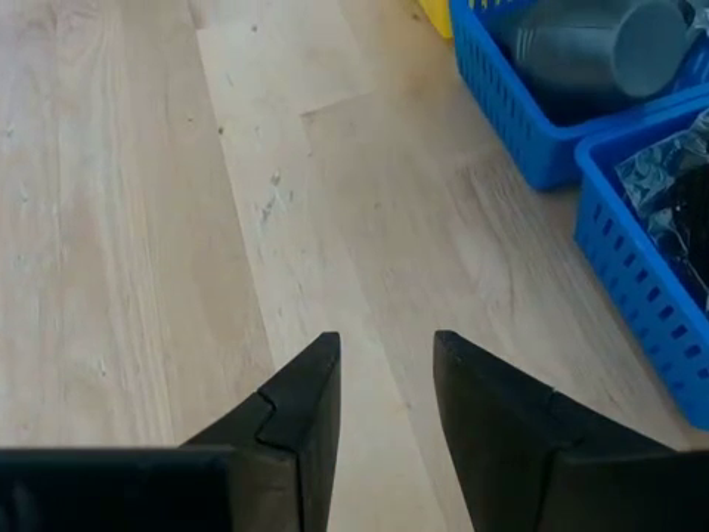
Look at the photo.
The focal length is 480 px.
(1) Less than 7 centimetres from the camera: is that where the surface at column 672, row 129 is? True or false?
Solution: False
(2) Less than 40 centimetres from the camera: is that where the surface at column 378, row 238 is? True or false?
Solution: True
(3) Less than 40 centimetres from the camera: is that where the surface at column 535, row 195 is? True or false?
Solution: True
